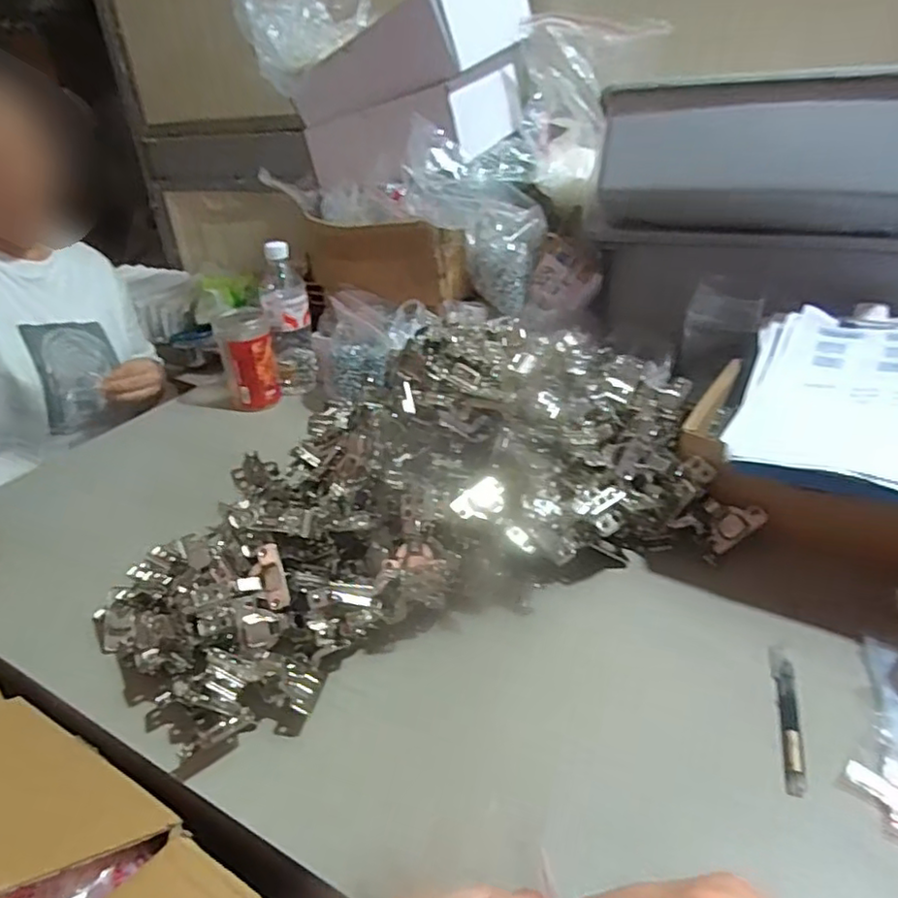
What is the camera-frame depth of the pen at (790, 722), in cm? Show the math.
Edges: (779, 651), (798, 797)
Actual size across the line of sight ≈ 11.0 cm
Size in the image = √((798 − 779)² + (797 − 651)²) = 147 px
Focal length ≈ 640 px
Distance = focal length × actual size ÷ size in the image = 640 × 11.0 ÷ 147 = 47.9 cm
